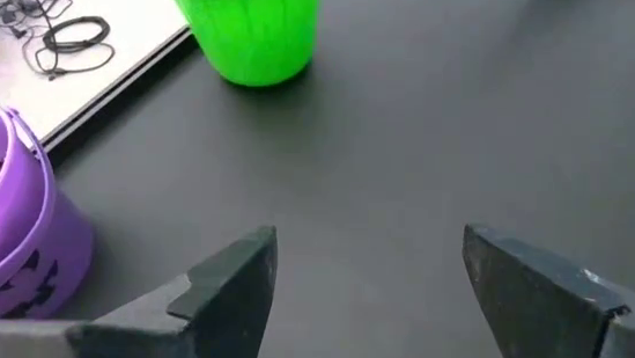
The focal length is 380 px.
How far apart, point to point, are the purple bucket located at (7, 224) and pixel (610, 80)?
Around 53.5 centimeters, point to point.

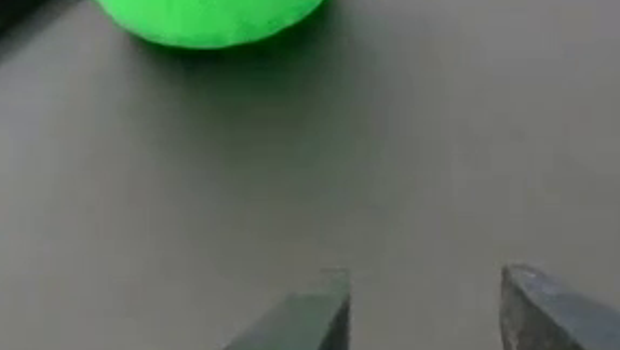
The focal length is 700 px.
How far apart, point to point, are pixel (573, 1) and pixel (14, 206)?
Around 25.0 centimeters, point to point.

